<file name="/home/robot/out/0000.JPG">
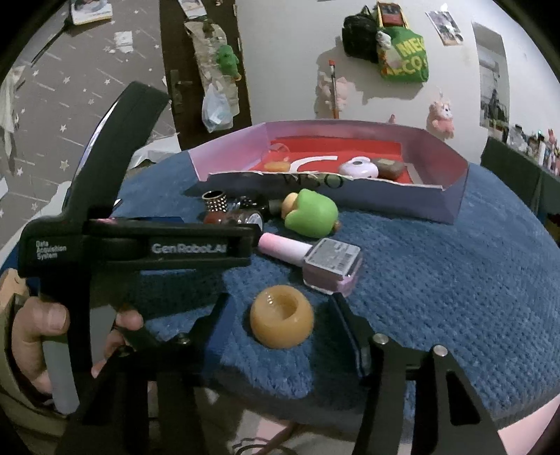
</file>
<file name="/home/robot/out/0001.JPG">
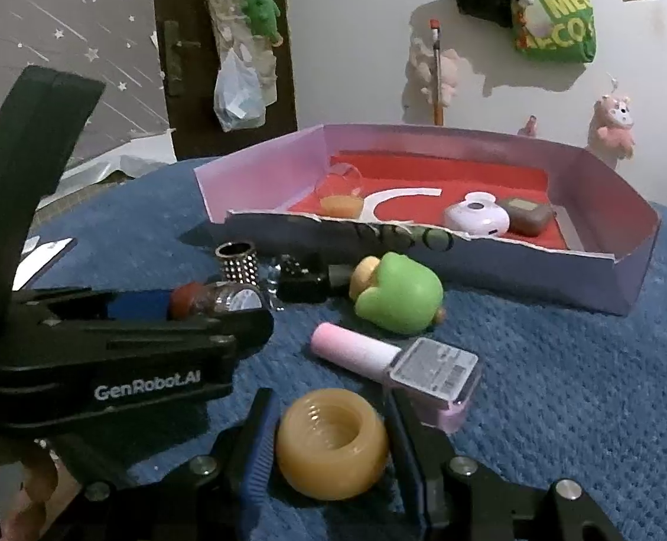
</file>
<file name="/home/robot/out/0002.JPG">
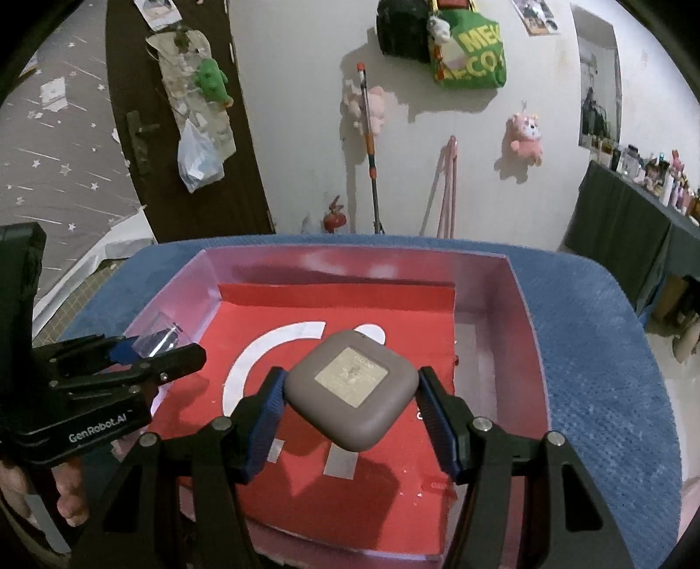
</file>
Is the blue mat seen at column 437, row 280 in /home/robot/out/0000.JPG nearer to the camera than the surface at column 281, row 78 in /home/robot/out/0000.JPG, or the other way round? The blue mat seen at column 437, row 280 in /home/robot/out/0000.JPG
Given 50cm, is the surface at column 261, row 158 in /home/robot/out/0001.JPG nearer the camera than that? Yes
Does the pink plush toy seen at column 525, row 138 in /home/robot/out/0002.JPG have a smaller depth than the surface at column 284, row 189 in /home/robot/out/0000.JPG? No
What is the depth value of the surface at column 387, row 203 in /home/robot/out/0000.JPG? 18.6cm
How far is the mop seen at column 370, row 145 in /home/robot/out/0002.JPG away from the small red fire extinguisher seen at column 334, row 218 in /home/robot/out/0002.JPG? 48.2cm
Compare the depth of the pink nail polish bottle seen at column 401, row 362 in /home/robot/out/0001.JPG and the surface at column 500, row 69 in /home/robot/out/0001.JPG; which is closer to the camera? The pink nail polish bottle seen at column 401, row 362 in /home/robot/out/0001.JPG
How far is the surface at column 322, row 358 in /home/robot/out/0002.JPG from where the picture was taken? 11.3cm
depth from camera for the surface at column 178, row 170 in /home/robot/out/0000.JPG 43.5cm
